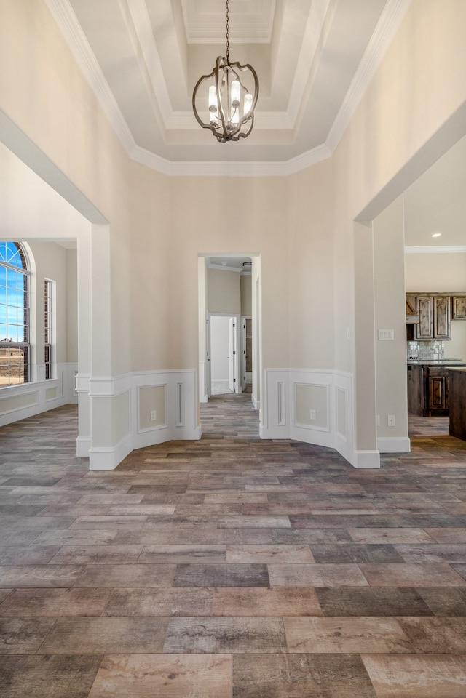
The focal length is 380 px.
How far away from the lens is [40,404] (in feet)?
24.7

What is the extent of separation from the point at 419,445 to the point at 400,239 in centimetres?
250

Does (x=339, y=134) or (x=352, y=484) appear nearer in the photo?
(x=352, y=484)

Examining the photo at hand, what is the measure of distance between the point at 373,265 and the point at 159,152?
2831mm

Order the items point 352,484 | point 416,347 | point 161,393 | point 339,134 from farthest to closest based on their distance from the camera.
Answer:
point 416,347, point 161,393, point 339,134, point 352,484

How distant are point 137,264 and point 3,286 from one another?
3549 mm

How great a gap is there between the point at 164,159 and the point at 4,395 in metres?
4.56

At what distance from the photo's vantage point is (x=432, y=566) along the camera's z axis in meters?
2.15

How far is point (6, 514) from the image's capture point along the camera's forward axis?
286 cm

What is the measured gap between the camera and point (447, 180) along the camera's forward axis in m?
4.60

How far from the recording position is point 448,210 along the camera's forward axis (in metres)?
5.66

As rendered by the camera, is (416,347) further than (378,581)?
Yes

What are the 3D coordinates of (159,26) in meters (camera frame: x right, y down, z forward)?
(-0.61, -2.66, 3.16)

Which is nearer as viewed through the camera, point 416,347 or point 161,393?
point 161,393

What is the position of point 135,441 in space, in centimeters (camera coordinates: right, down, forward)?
(-115, 110, 455)

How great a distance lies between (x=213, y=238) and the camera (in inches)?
195

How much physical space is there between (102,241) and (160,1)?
6.53ft

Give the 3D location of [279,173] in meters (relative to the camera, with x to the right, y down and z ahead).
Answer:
(0.60, -2.25, 4.90)

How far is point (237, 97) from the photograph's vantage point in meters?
2.74

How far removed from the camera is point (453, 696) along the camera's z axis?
137cm

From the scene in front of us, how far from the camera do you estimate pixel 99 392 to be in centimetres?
387

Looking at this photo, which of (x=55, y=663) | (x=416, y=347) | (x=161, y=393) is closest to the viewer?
(x=55, y=663)

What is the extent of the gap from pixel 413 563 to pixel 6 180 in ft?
17.4
